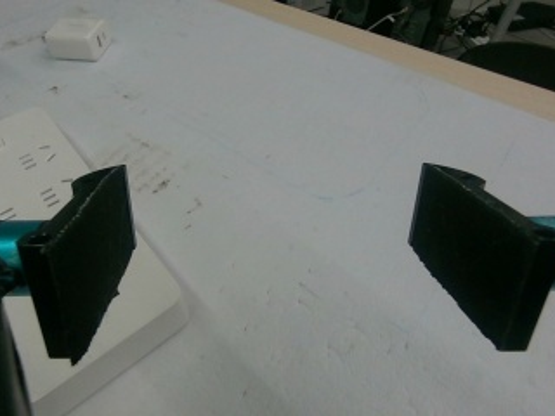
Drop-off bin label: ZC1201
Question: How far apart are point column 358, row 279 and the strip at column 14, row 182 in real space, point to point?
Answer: about 227mm

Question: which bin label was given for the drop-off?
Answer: The drop-off bin label is ZC1201.

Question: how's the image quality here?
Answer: It's a bit dim and soft, with some grain, but the main items are still readable.

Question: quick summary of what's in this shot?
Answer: Two black gripper fingers are open over a scuffed white tabletop, with a white power strip at the left, a small white cube-shaped adapter at the top left, and cables in the dark background.

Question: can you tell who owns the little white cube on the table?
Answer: No, the photo doesn't show who owns it.

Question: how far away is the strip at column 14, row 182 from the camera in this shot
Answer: about 229mm

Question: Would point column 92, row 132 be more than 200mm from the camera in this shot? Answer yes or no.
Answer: yes

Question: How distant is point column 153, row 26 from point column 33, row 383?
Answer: about 404mm

